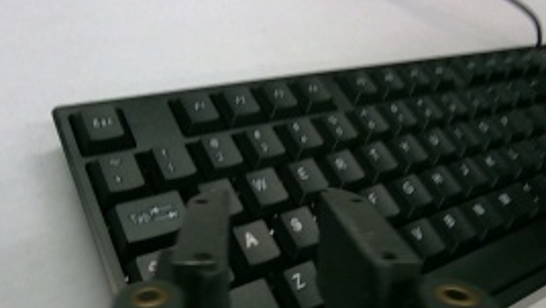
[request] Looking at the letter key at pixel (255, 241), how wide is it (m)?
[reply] 0.012 meters
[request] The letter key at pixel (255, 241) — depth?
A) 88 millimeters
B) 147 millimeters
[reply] B) 147 millimeters
